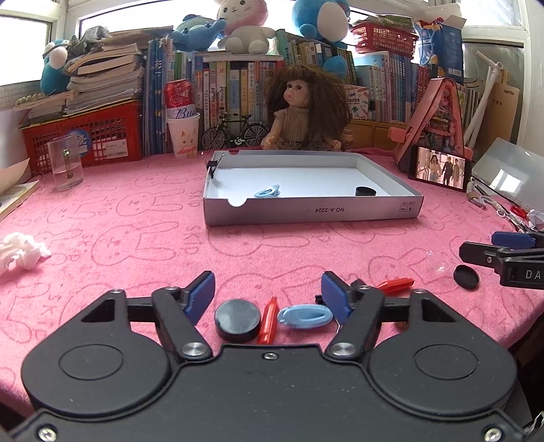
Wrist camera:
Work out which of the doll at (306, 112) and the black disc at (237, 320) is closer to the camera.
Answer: black disc
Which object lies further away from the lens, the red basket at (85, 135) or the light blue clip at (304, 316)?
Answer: red basket
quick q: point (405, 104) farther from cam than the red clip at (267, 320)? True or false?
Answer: True.
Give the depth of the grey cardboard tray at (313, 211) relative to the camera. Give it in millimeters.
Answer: 299
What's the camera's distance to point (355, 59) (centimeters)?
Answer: 69.2
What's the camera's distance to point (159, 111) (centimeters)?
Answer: 53.9
